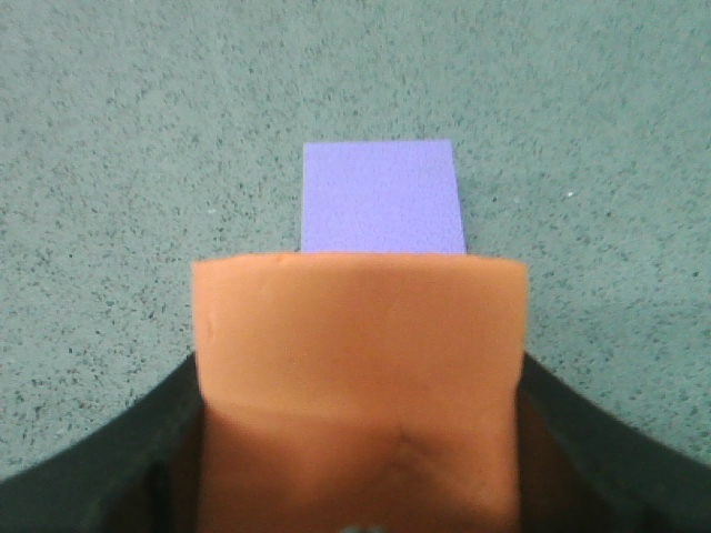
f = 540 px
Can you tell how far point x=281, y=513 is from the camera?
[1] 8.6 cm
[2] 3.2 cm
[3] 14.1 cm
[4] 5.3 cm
[1] 8.6 cm
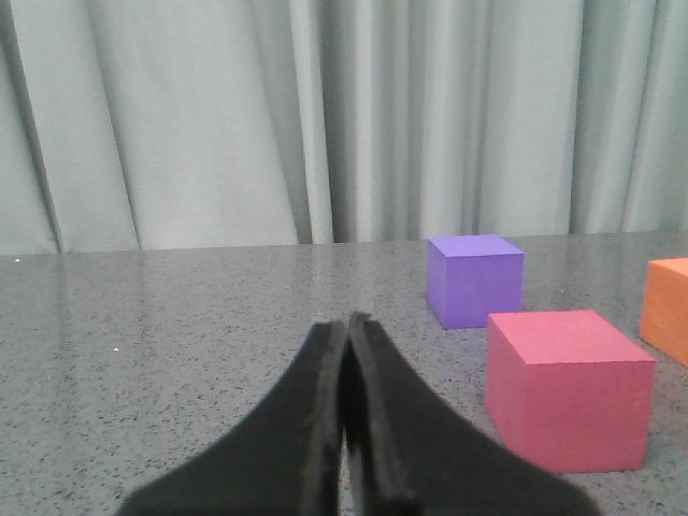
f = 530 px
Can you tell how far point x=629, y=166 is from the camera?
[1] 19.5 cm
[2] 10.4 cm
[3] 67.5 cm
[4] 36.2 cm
[3] 67.5 cm
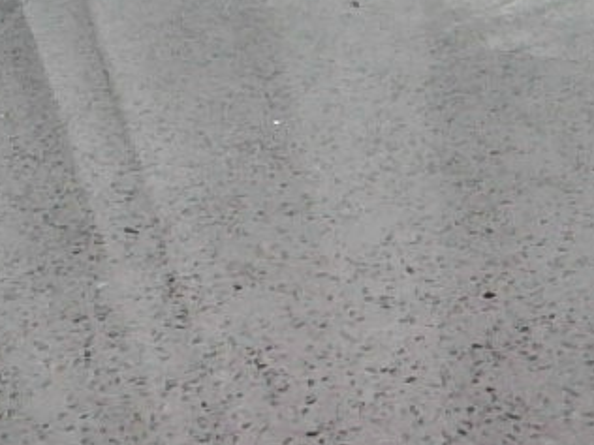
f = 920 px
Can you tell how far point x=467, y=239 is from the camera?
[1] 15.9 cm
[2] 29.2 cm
[2] 29.2 cm
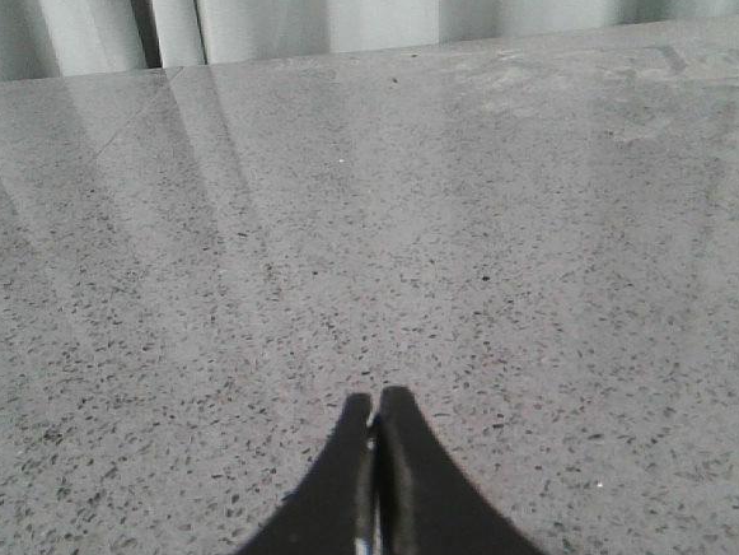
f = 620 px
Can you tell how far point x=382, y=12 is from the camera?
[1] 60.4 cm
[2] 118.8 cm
[1] 60.4 cm
